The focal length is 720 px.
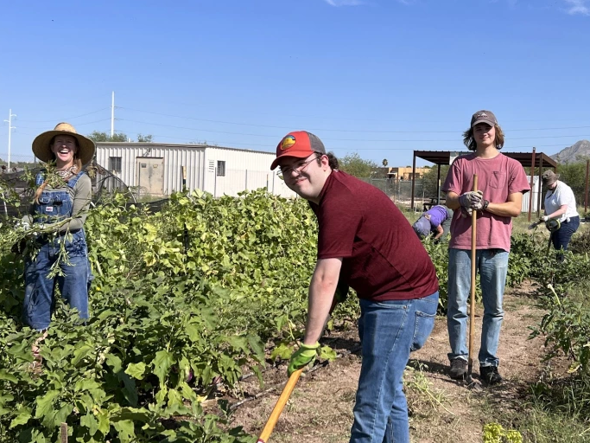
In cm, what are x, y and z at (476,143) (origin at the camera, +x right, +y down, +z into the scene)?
(130, -56, 509)

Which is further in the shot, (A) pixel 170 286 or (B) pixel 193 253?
(B) pixel 193 253

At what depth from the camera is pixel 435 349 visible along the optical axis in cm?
574

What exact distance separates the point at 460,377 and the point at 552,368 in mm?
691

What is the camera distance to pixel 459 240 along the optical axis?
490 centimetres

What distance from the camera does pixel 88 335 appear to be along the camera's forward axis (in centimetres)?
350

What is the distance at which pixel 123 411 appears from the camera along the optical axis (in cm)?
322

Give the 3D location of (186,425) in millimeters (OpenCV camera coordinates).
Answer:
(-442, 830, 2972)

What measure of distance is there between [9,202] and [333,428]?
236 cm

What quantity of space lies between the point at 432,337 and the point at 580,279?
10.4ft

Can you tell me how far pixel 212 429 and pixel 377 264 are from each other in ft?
2.93

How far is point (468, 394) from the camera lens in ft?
15.0

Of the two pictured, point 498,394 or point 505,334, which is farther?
point 505,334

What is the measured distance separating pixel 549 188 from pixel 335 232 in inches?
284

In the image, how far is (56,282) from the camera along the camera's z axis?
4.90 metres

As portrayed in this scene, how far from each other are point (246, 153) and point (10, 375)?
32.9m

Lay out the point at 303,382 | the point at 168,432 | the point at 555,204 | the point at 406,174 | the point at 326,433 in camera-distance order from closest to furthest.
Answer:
the point at 168,432 < the point at 326,433 < the point at 303,382 < the point at 555,204 < the point at 406,174

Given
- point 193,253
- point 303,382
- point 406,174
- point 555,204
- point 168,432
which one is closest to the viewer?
point 168,432

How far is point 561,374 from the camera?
16.4ft

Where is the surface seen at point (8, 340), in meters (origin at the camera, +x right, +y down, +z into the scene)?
(-1.36, 0.56, 3.51)

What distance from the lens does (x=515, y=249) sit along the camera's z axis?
10227mm

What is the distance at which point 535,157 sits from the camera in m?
21.5

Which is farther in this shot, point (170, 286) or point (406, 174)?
point (406, 174)
